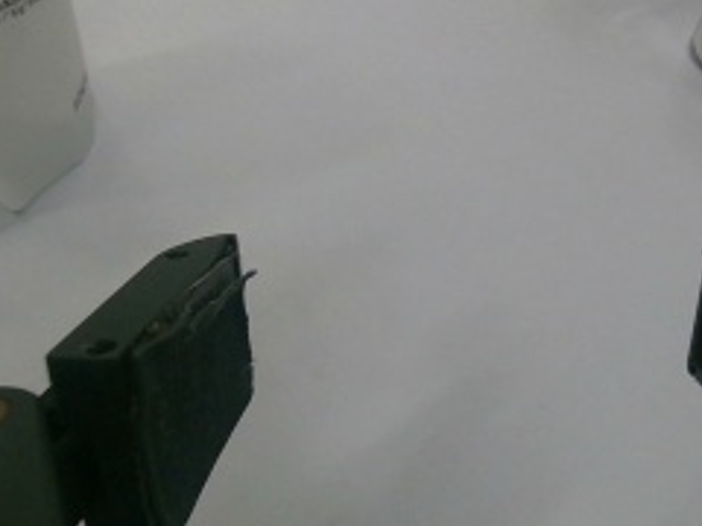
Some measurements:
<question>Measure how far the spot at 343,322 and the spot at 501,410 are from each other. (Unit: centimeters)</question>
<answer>5.3 centimeters</answer>
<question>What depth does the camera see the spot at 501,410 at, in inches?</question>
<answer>6.7 inches</answer>
